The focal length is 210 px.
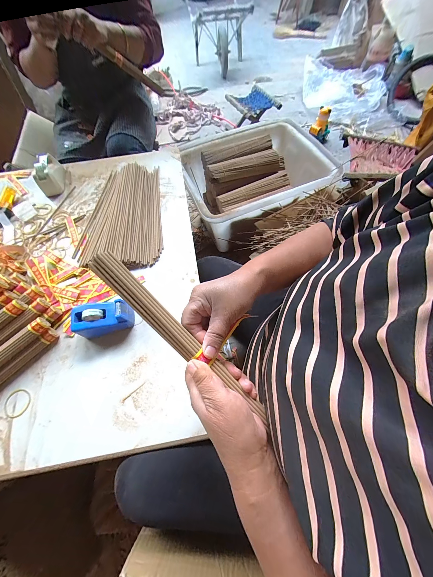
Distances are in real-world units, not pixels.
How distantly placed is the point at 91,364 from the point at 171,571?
1.083ft

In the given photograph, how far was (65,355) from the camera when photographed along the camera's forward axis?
0.403 meters

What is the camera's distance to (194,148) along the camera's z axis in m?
0.881

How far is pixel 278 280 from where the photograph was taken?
0.285 metres

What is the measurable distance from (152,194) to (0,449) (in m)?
0.604

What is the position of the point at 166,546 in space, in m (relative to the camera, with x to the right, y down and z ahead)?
(-0.079, 0.411, 0.328)

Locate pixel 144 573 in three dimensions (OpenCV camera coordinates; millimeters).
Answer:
(-101, 403, 292)

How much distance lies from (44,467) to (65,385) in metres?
0.117

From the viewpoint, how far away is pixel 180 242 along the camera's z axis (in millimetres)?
510

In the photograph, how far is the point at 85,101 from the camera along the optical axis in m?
0.799

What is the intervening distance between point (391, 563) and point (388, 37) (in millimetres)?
2858

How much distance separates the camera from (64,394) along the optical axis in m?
0.373

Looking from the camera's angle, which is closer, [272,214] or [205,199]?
[272,214]

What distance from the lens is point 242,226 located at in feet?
2.589

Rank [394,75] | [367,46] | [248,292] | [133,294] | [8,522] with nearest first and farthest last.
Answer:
1. [133,294]
2. [248,292]
3. [8,522]
4. [394,75]
5. [367,46]

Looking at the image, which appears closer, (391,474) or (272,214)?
(391,474)

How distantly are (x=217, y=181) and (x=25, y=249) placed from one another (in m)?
0.676

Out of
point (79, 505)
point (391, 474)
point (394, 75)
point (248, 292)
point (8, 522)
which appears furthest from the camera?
point (394, 75)

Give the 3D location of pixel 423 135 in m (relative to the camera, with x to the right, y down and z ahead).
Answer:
(1.038, -0.771, 1.038)

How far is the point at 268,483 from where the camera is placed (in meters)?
0.179

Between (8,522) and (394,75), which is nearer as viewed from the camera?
(8,522)

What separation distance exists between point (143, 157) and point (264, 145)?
21.12 inches

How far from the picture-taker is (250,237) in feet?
2.467
